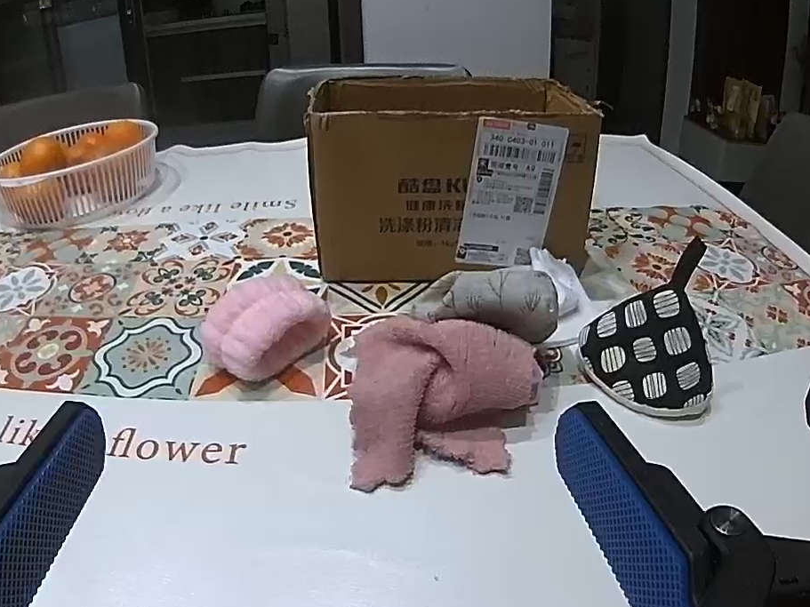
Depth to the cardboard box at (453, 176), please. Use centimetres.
40.9 cm
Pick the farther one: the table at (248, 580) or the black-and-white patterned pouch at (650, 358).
the black-and-white patterned pouch
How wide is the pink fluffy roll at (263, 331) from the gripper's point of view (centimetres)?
8.6 cm
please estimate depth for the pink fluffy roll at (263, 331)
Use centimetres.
34.7 cm
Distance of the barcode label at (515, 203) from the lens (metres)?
0.415 m
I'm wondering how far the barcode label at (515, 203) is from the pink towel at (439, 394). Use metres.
0.186 m
